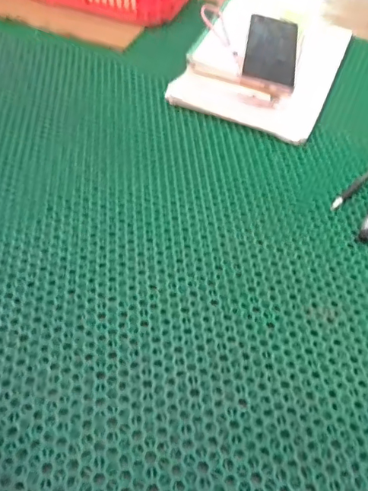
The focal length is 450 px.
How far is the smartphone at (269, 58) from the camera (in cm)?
66.2
